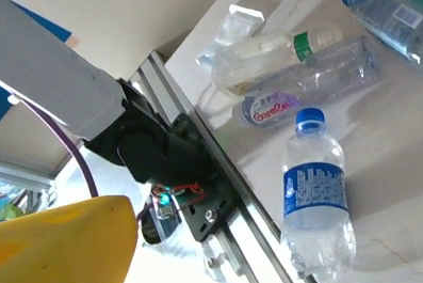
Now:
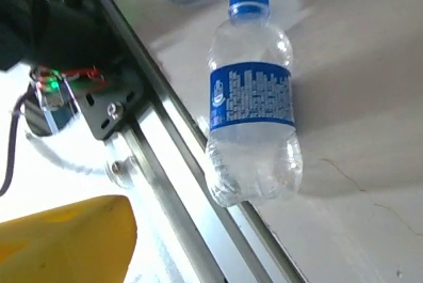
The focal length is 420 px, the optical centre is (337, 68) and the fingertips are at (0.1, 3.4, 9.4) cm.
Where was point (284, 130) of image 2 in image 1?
[339, 213]
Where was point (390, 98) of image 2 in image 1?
[420, 185]
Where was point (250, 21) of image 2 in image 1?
[312, 134]
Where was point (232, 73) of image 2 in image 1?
[299, 171]
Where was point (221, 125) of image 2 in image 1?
[291, 210]
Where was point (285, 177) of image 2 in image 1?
[340, 249]
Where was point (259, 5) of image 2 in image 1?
[318, 122]
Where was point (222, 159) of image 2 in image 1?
[292, 237]
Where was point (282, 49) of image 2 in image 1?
[336, 154]
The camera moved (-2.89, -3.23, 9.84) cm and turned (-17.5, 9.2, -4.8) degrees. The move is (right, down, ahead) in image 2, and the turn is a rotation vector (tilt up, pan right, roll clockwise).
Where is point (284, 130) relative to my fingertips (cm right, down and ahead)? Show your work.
In image 1: (339, 213)
Lens distortion: small
With the camera's turn undone = (339, 213) rotated by (17.5, -9.2, 4.8) degrees = (266, 77)
Disparity in y = 77 - 130 = -53 px
Pixels from centre = 77 - 68 = 9 px
Depth = (focal length * move down - pixels from centre * move ahead) / disparity = (420 * (-3.23) - 9 * 9.84) / (-53) = (-1356.6 - 88.56) / (-53) = -1445.16 / (-53) = 27.3 cm
Right of the camera = (x - centre x) * depth / focal length = (284 - 337) * 27.3 / 420 = -3.4 cm
Down from the camera = (y - centre y) * depth / focal length = (130 - 68) * 27.3 / 420 = 4.0 cm
From the fingertips = (right, down, depth) - fingertips = (-3.4, 4.0, 27.3) - (0.1, 3.4, 9.4) = (-3.5, 0.6, 17.9) cm
Would closing now pinch that exact spot? no
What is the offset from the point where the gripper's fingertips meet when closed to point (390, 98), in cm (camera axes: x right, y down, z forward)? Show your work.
In image 1: (420, 185)
Lens distortion: small
With the camera's turn undone = (420, 185) rotated by (17.5, -9.2, 4.8) degrees = (345, 56)
Disparity in x = 345 - 390 = -45 px
Pixels from centre = 345 - 337 = 8 px
Depth = (focal length * move right - pixels from centre * move ahead) / disparity = (420 * (-2.89) - 8 * 9.84) / (-45) = (-1213.8 - 78.72) / (-45) = -1292.52 / (-45) = 28.7 cm
Right of the camera = (x - centre x) * depth / focal length = (390 - 337) * 28.7 / 420 = 3.6 cm
Down from the camera = (y - centre y) * depth / focal length = (98 - 68) * 28.7 / 420 = 2.0 cm
From the fingertips = (right, down, depth) - fingertips = (3.6, 2.0, 28.7) - (0.1, 3.4, 9.4) = (3.5, -1.4, 19.3) cm
Would closing now pinch that exact spot? no
